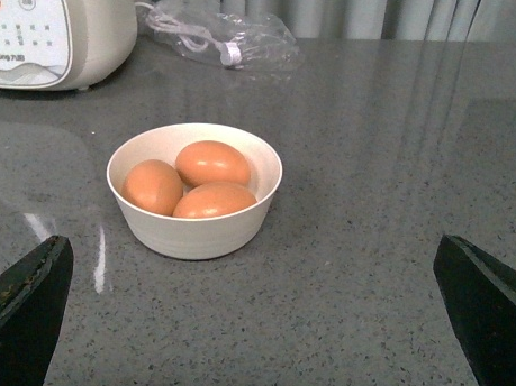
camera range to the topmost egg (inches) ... 12.8
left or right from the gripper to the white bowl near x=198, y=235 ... left
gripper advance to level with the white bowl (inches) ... 5.2
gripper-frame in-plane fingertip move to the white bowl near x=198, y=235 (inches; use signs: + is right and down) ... (-0.6, 4.4)
